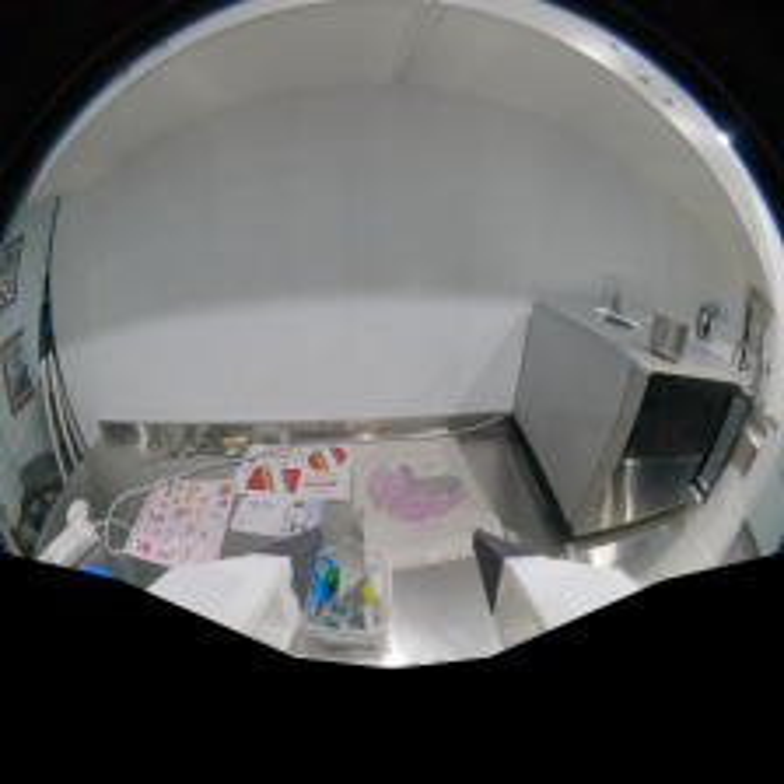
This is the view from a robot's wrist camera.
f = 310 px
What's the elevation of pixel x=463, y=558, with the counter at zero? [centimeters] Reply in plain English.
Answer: Measured up from the counter, pixel x=463, y=558 is at 0.0 cm.
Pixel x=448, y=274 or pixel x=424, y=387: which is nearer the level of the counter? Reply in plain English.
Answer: Of pixel x=448, y=274 and pixel x=424, y=387, pixel x=424, y=387 is lower.
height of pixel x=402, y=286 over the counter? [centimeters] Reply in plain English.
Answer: Relative to the counter, the height of pixel x=402, y=286 is 31.1 cm.
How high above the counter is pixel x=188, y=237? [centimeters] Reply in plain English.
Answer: Measured up from the counter, pixel x=188, y=237 is at 45.2 cm.
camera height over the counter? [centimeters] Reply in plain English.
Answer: The camera is 37.7 cm above the counter.
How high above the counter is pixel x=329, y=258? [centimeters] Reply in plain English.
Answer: Relative to the counter, the height of pixel x=329, y=258 is 36.5 cm.
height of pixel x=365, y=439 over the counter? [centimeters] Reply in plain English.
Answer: Measured up from the counter, pixel x=365, y=439 is at 0.0 cm.
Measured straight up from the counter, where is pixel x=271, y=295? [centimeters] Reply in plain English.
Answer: Relative to the counter, the height of pixel x=271, y=295 is 30.5 cm.
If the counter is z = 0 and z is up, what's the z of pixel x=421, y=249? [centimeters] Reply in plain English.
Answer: Measured up from the counter, pixel x=421, y=249 is at 38.0 cm.
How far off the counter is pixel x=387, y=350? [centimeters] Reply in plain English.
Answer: Measured up from the counter, pixel x=387, y=350 is at 18.5 cm.
